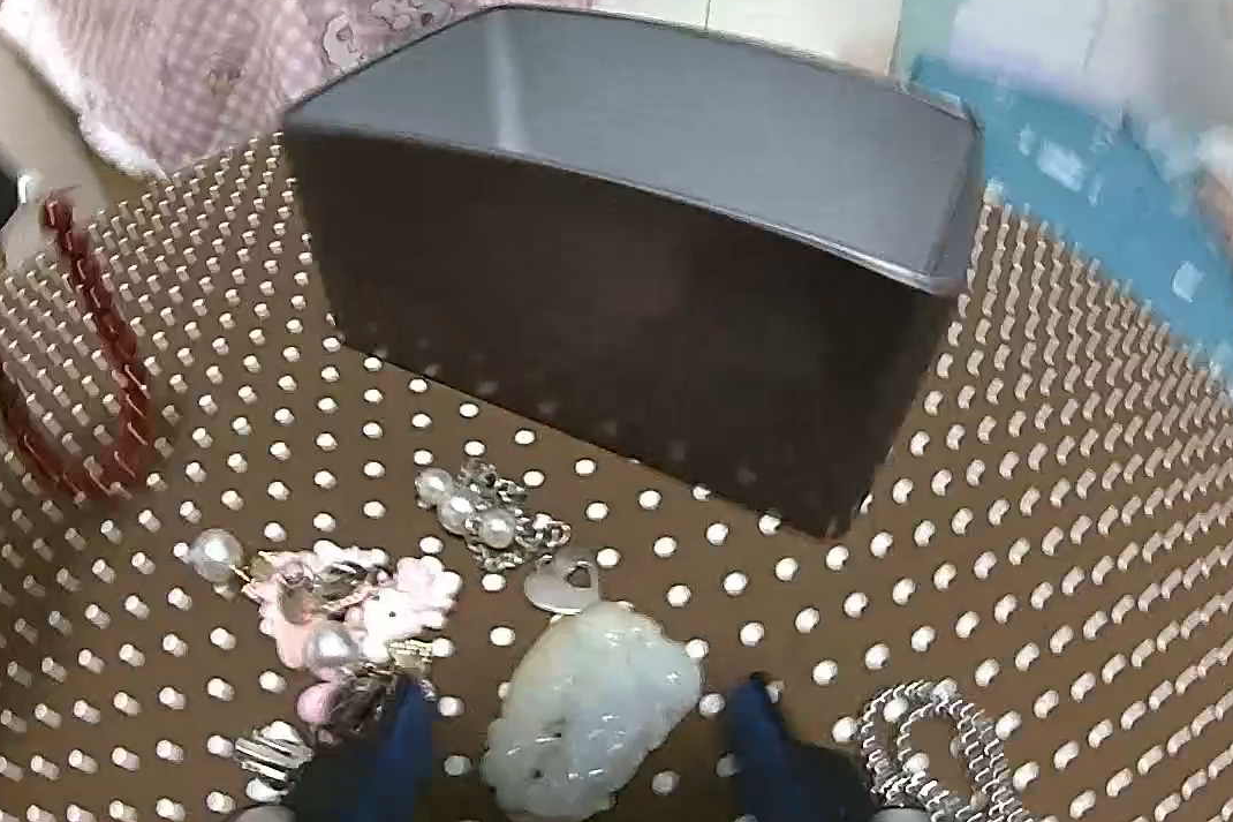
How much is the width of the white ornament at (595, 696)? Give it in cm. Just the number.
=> 2.7
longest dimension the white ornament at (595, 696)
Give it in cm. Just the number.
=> 4.3
